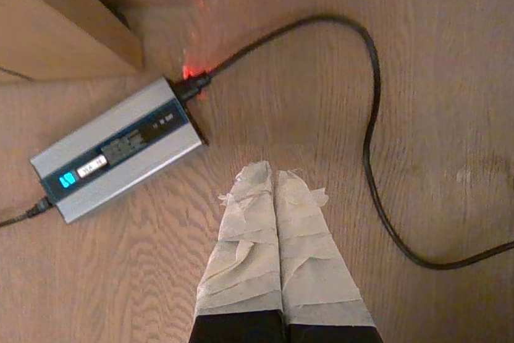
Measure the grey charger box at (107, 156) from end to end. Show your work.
True size ≈ 22.3 cm
Opposite edges: (46, 193), (185, 110)
Apparent size = √((185 - 46)² + (193 - 110)²) = 162 px
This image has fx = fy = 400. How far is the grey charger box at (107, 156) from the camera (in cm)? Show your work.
Distance = focal length · true size / apparent size = 400 · 22.3 / 162 = 55.1 cm
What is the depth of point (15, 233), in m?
0.62
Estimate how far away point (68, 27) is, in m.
0.37
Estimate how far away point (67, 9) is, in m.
0.35
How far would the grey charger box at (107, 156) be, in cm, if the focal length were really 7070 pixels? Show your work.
Distance = focal length · true size / apparent size = 7070 · 22.3 / 162 = 973.2 cm
